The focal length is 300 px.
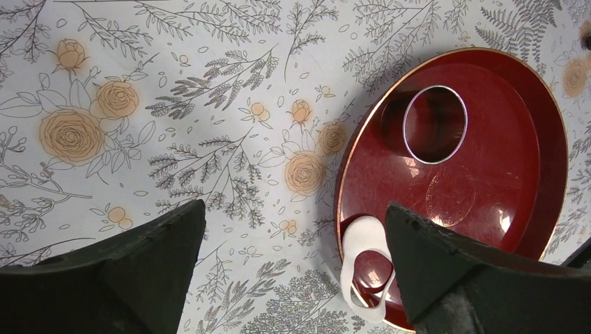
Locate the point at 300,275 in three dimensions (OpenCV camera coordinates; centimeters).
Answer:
(0.4, 10.3, 29.2)

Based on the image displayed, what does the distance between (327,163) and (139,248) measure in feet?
0.687

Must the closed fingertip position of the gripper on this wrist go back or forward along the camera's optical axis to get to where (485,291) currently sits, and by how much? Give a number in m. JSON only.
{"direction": "back", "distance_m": 0.081}

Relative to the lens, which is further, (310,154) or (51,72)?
(310,154)

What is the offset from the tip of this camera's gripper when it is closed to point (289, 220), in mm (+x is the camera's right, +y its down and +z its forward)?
(-5, 28, 129)

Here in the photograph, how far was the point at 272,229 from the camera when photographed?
0.275 metres

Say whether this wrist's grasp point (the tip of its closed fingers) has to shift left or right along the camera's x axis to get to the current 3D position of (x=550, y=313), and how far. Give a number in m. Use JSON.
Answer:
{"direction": "right", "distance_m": 0.048}

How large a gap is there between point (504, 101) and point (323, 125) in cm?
21.9

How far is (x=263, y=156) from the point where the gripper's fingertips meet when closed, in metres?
0.119

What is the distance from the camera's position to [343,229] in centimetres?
28.9

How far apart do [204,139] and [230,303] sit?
15.2 centimetres

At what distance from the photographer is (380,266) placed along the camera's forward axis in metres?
0.315

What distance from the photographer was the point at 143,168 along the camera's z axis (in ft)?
0.762

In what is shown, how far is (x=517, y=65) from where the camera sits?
301 millimetres

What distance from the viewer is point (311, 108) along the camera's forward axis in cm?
26.7

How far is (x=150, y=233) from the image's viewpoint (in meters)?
0.098

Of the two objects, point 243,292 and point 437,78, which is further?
point 437,78

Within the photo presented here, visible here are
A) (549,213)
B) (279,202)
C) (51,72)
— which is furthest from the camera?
(549,213)

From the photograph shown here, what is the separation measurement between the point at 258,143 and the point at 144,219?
110 millimetres

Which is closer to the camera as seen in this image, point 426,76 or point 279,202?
point 279,202

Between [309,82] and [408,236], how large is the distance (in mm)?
182

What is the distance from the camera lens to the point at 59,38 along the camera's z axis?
202 millimetres

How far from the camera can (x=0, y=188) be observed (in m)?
0.206

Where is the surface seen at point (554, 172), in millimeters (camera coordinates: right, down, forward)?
(311, 3, 358)

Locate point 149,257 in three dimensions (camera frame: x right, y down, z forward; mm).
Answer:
(-46, 28, 93)

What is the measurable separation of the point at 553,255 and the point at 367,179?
33.1 cm

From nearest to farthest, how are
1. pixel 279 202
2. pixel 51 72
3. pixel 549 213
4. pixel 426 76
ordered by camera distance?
pixel 51 72 → pixel 279 202 → pixel 426 76 → pixel 549 213
